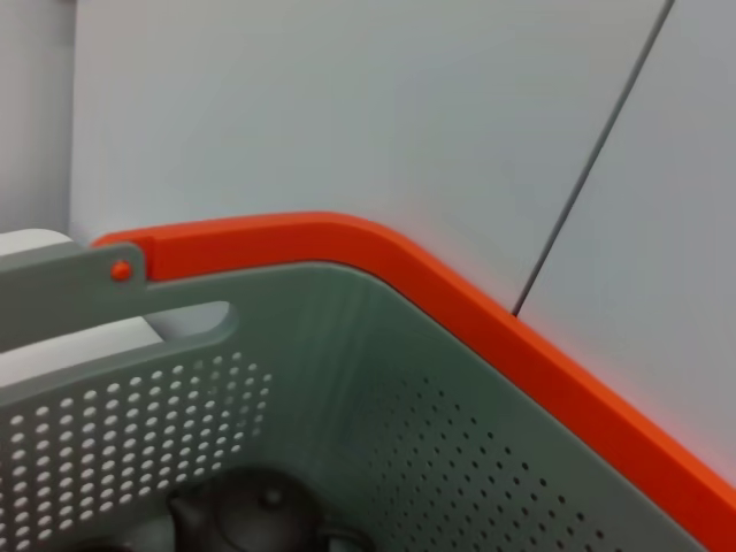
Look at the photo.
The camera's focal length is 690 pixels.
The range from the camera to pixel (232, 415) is 37 centimeters.
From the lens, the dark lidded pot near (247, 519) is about 35 centimeters away.
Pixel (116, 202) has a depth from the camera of 54 centimeters.
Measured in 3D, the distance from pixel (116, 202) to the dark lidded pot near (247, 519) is 30 centimeters.
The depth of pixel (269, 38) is 38 centimeters.
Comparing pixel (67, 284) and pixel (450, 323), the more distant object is pixel (450, 323).
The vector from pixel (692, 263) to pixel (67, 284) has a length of 23 centimeters.
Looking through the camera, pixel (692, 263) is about 25 centimeters away.
